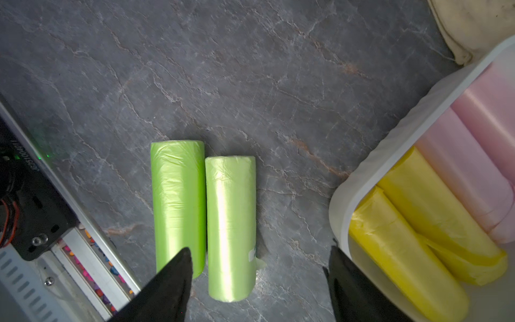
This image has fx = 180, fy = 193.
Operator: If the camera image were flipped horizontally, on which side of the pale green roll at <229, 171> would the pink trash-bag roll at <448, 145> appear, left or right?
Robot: Left
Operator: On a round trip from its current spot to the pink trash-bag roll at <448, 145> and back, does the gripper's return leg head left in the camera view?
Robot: Yes
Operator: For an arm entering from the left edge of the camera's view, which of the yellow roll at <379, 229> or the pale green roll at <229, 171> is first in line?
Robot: The pale green roll
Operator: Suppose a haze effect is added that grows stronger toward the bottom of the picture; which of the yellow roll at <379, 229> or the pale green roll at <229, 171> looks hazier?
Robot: The yellow roll
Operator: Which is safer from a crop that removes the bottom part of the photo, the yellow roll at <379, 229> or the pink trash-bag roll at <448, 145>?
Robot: The pink trash-bag roll
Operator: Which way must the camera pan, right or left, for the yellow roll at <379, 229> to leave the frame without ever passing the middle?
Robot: Left
